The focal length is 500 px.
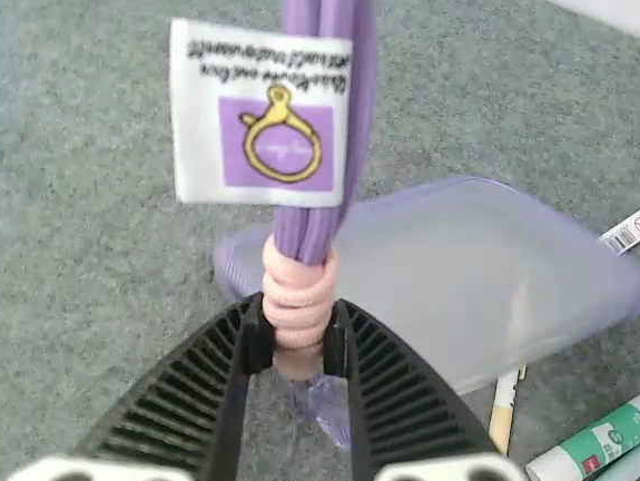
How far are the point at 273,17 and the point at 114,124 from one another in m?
0.15

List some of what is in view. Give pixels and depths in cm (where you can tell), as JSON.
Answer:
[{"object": "white paper tag", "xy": [262, 114], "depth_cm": 8.4}, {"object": "green-and-white glue stick", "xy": [601, 445], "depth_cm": 26.7}, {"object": "purple looped cord", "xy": [336, 10]}, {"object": "translucent purple zip pouch", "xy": [468, 276], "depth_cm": 30.1}]

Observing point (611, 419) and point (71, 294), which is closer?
point (611, 419)

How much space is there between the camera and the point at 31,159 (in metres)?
0.37

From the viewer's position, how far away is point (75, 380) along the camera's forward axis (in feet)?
1.03

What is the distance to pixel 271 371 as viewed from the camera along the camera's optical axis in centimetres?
30.8

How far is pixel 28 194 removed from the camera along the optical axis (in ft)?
1.19

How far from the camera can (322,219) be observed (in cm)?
9.3

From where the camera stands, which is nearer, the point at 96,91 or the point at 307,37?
the point at 307,37

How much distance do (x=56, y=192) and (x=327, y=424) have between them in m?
0.25

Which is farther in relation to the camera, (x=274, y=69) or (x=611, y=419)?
(x=611, y=419)

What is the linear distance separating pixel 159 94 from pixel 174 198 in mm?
91

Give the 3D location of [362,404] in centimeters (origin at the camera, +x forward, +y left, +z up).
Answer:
(9.5, -0.8, -3.1)

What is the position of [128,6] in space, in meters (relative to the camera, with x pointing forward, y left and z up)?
(0.420, 0.159, 0.195)

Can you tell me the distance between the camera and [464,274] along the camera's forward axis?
0.990ft

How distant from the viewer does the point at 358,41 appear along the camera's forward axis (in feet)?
0.28

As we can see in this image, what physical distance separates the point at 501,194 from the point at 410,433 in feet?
0.91

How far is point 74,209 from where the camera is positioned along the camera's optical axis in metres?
0.36
